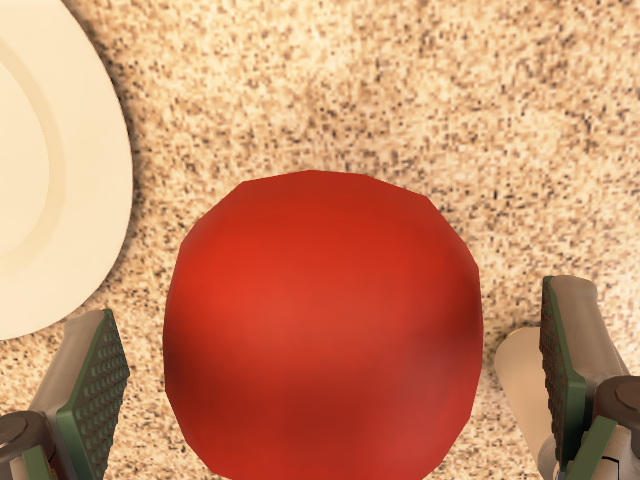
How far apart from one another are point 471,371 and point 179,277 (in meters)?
0.090

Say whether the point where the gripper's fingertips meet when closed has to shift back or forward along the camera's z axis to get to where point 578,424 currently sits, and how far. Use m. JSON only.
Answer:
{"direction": "back", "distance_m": 0.048}

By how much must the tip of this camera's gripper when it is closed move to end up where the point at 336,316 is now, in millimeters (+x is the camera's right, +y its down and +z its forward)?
(3, -7, -20)

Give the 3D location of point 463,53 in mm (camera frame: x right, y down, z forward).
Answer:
(94, -122, 342)

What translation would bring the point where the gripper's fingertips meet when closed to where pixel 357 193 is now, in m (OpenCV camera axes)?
(0.010, -0.042, 0.005)

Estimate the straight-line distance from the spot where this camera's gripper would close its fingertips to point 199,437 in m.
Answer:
0.050

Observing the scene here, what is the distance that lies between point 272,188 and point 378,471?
0.092 meters

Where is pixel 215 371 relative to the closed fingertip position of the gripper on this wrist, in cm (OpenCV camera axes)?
(-3.0, 0.9, -1.3)

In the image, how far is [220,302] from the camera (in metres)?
0.141

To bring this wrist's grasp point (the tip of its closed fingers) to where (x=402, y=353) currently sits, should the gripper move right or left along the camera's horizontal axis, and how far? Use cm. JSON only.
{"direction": "right", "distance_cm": 2.1}

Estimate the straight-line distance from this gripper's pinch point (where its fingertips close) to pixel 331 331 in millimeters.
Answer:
21

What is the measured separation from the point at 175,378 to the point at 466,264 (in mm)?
96

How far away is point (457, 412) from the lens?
0.518ft

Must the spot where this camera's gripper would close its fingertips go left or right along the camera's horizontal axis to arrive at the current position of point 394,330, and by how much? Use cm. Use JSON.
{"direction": "right", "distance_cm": 1.8}

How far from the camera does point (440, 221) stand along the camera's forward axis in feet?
0.542

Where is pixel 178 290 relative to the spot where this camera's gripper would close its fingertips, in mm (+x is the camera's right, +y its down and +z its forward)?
(-43, -12, -3)

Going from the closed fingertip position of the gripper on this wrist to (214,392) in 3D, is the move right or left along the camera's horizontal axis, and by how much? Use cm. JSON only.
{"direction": "left", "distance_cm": 3.1}

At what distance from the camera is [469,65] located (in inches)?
13.58

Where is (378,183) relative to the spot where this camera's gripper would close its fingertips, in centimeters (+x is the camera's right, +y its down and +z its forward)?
(1.9, -4.6, 2.0)

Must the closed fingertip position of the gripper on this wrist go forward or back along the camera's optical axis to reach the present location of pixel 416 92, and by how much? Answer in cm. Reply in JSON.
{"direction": "forward", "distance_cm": 19.7}
